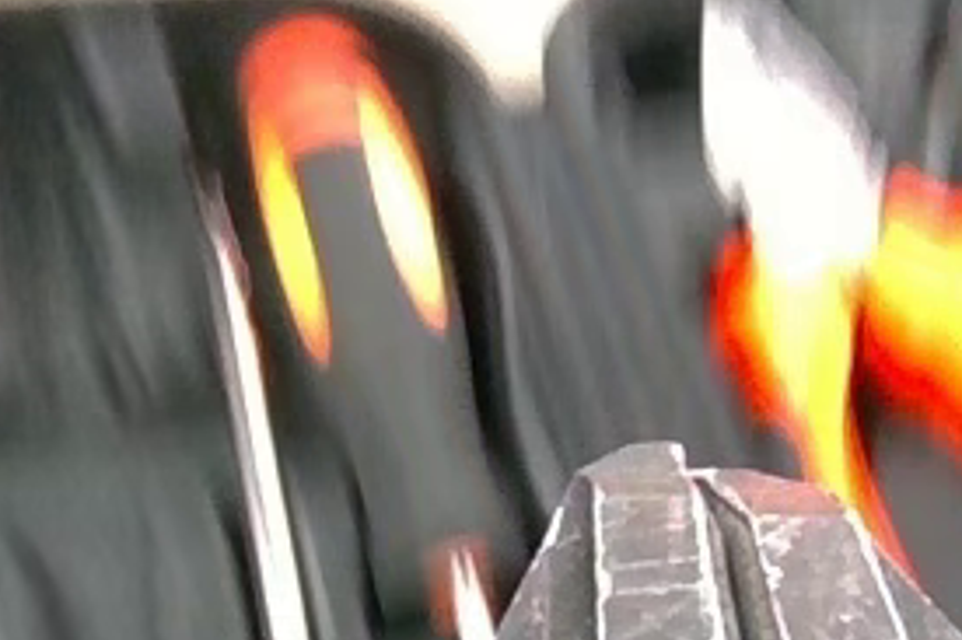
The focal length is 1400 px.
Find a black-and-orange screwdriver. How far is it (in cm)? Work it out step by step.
Pixel: (344, 197)
Endpoints: (306, 363), (458, 323)
Span in pixels = sqrt((458 - 306)^2 + (363 - 323)^2) = 157 px
Actual span: about 2.2 cm
Depth = focal length * actual span / span in pixels = 1400 * 2.2 / 157 = 19.6 cm
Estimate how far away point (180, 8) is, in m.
0.213
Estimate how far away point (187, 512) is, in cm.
18.3
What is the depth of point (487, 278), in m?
0.198
